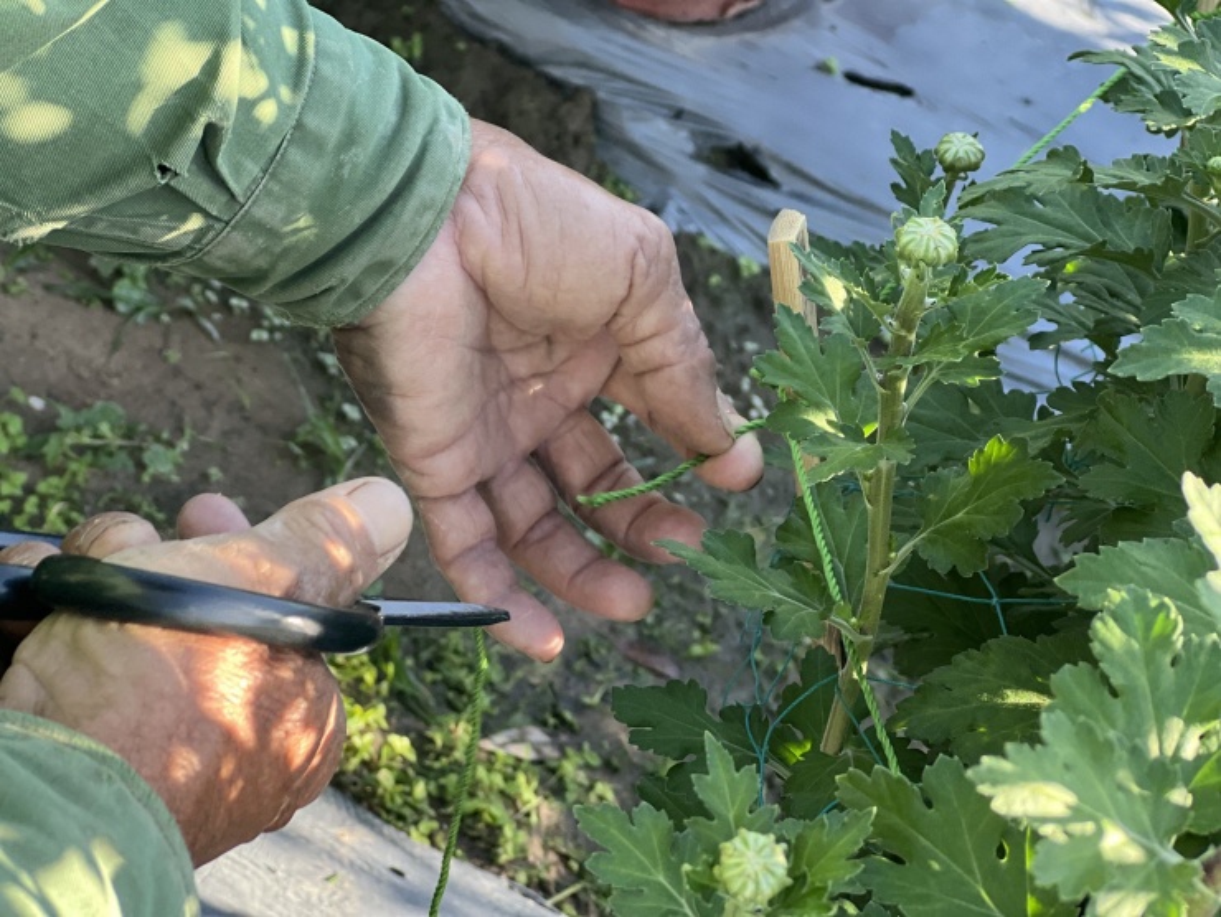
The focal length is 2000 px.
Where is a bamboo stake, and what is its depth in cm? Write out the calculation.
Location: (797, 302)
Edges: (784, 210), (840, 665)
Size in pixels = sqrt((840 - 784)**2 + (665 - 210)**2) = 458 px
True size ~ 14.9 cm
Depth = focal length * true size / size in pixels = 2000 * 14.9 / 458 = 65.1 cm
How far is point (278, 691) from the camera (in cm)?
62.9
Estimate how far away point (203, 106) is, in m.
0.731
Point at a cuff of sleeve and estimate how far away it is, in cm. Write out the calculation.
Location: (347, 188)
Edges: (278, 304), (413, 73)
Size in pixels = sqrt((413 - 278)**2 + (304 - 73)**2) = 268 px
True size ~ 10.6 cm
Depth = focal length * true size / size in pixels = 2000 * 10.6 / 268 = 79.1 cm
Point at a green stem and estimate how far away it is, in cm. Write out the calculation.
Location: (880, 505)
Edges: (837, 752), (916, 268)
Size in pixels = sqrt((916 - 837)**2 + (752 - 268)**2) = 490 px
True size ~ 15.4 cm
Depth = focal length * true size / size in pixels = 2000 * 15.4 / 490 = 62.9 cm
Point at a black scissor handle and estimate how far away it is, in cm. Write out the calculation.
Location: (197, 604)
Edges: (28, 578), (378, 637)
Size in pixels = sqrt((378 - 28)**2 + (637 - 578)**2) = 355 px
True size ~ 10.7 cm
Depth = focal length * true size / size in pixels = 2000 * 10.7 / 355 = 60.3 cm
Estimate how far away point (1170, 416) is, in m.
0.649
